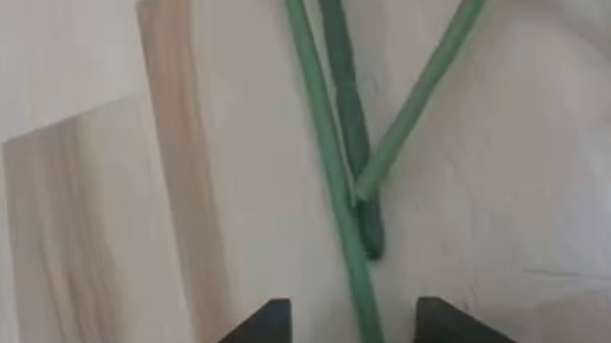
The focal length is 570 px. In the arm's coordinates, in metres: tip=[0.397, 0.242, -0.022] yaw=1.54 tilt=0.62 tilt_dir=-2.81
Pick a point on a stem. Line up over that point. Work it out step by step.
Stem: at (343, 220)
Where the gripper would land: (355, 316)
Gap right in the image ≈ -0.001 m
Gap up in the image ≈ 0.018 m
Image right, in the arm's axes = (cos(yaw), sin(yaw)) = (cos(1.54), sin(1.54)) = (0.031, 1.000)
Image up, in the arm's axes = (-sin(yaw), cos(yaw)) = (-1.000, 0.031)
Move = gap right × image right + gap up × image up = -0.001 × (0.031, 1.000) + 0.018 × (-1.000, 0.031) = (-0.018, 0.000) m
Target = tip + move = (0.397, 0.242) + (-0.018, 0.000) = (0.379, 0.242) m
Distance to move = √((-0.018)² + 0.000²) = 0.018 m
Lined up to begin with (within 0.02 m)? 0.018 < 0.02, so yes
